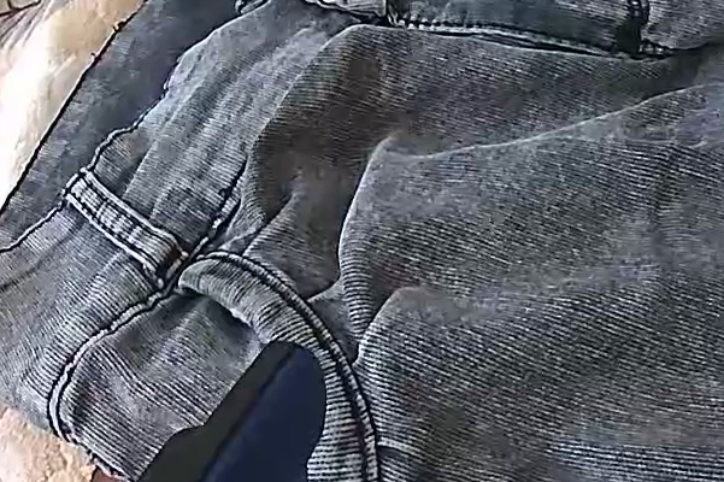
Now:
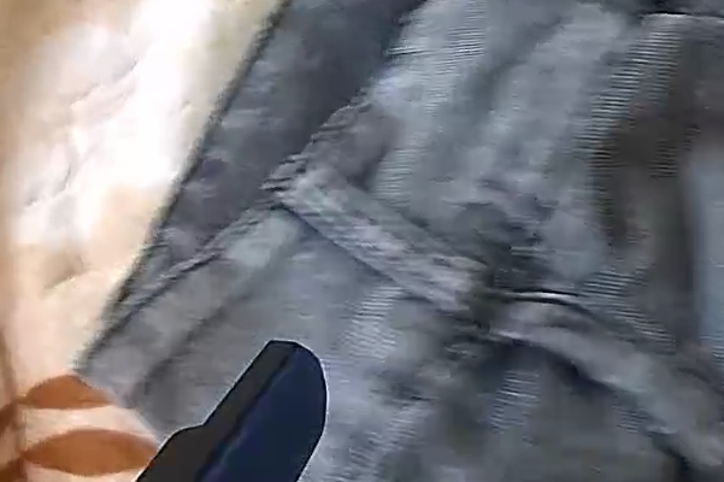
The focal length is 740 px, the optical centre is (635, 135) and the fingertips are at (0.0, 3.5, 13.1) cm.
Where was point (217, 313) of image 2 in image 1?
[10, 282]
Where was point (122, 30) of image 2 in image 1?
out of view
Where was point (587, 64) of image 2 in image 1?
[287, 75]
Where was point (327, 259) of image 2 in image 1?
[87, 240]
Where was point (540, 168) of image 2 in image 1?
[228, 159]
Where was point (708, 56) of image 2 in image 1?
[387, 55]
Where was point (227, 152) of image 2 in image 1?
[42, 173]
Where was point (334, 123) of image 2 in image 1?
[108, 143]
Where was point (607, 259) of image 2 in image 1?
[262, 223]
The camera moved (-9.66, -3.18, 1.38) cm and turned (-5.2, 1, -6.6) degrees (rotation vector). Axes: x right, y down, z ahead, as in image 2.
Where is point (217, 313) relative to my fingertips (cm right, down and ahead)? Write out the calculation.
Same point in image 1: (10, 282)
Lens distortion: too large to triangulate
Depth ≈ 14.2 cm
Right of the camera ≈ -9.3 cm
Down from the camera ≈ 3.9 cm
Offset = (right, down, depth) - fingertips = (-9.3, 3.9, 14.2) - (0.0, 3.5, 13.1) = (-9.3, 0.4, 1.1) cm
Between the fingers? no
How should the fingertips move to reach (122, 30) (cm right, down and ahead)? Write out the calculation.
Same point in image 1: out of view, so can't triangulate
Depth ≈ 19.1 cm
Right of the camera ≈ -16.2 cm
Down from the camera ≈ -3.3 cm
Offset = (right, down, depth) - fingertips = (-16.2, -3.3, 19.1) - (0.0, 3.5, 13.1) = (-16.2, -6.8, 6.0) cm
Between the fingers? no
